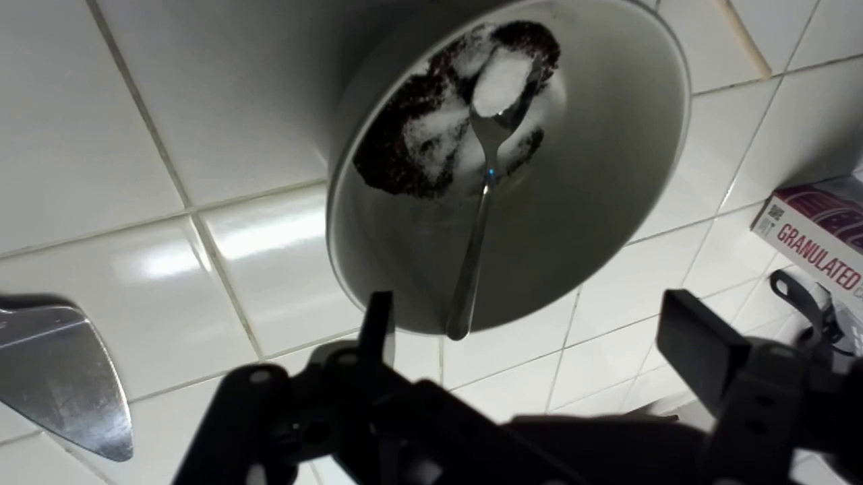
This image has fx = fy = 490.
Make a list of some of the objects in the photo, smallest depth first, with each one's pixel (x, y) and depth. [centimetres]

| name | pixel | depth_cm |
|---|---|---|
| metal spoon | [491, 132] | 21.3 |
| white bowl | [616, 125] | 21.3 |
| metal cake server | [56, 372] | 23.7 |
| black-handled utensil | [812, 342] | 59.8 |

